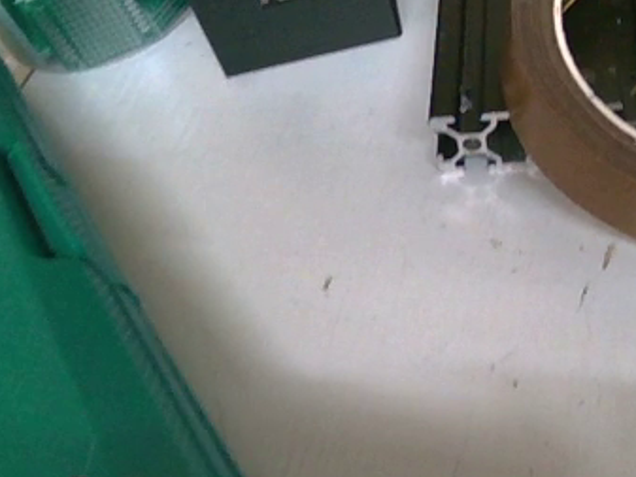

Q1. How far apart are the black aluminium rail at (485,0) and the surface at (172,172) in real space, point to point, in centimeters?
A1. Roughly 10 cm

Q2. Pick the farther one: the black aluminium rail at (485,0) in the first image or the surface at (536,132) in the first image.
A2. The black aluminium rail at (485,0) in the first image

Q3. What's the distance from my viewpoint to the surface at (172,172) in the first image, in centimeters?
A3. Roughly 23 cm

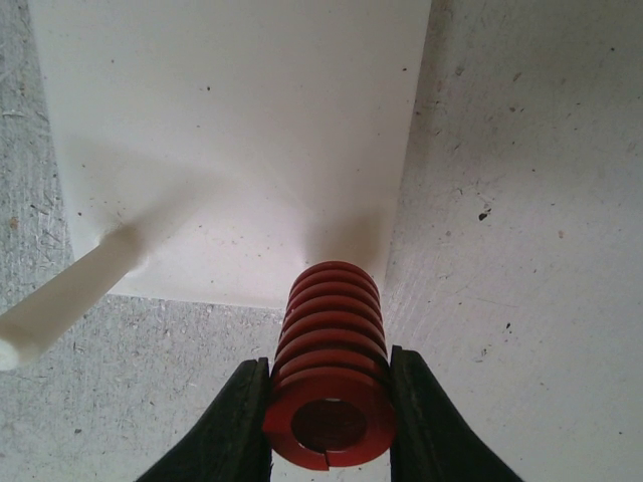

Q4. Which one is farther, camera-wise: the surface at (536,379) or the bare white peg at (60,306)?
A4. The surface at (536,379)

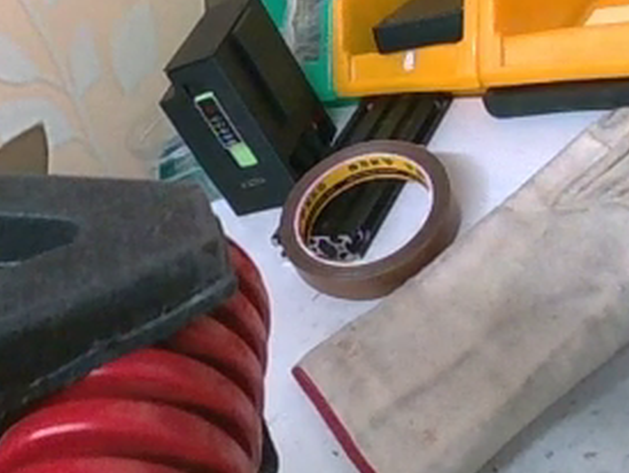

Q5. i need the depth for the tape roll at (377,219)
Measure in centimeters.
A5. Roughly 54 cm

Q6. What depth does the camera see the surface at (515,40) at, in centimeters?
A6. Roughly 54 cm

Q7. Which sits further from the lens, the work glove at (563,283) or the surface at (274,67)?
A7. The surface at (274,67)

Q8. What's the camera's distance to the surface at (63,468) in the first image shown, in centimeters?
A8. Roughly 13 cm

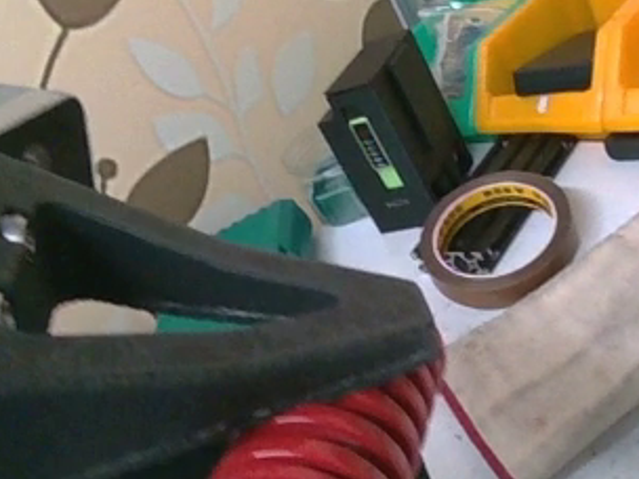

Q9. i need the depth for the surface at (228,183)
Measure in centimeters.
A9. Roughly 74 cm

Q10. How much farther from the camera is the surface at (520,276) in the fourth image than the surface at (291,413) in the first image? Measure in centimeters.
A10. 31 cm

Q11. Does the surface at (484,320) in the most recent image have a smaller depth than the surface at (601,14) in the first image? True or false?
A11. False

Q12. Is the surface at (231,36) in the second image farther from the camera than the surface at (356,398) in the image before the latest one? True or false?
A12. False

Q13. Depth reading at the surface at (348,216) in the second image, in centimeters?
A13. Roughly 15 cm

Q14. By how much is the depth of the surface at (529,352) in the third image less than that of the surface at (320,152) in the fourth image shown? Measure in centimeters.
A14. 32 cm

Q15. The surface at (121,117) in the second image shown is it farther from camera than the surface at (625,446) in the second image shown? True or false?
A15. False

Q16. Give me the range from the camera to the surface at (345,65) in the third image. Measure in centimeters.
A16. Roughly 62 cm

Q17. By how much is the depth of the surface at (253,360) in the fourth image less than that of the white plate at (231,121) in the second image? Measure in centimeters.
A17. 2 cm

